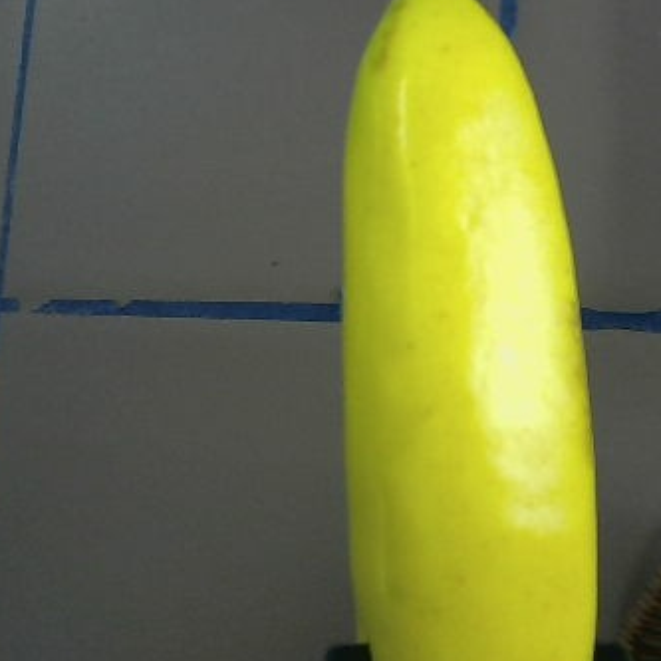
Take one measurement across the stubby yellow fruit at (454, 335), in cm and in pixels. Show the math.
Real span ≈ 3.9 cm
Edge pixels: (343, 338), (579, 333)
Apparent span = √((579 − 343)² + (338 − 333)²) = 236 px
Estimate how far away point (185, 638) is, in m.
0.51
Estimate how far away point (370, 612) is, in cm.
14.1
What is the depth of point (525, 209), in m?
0.15
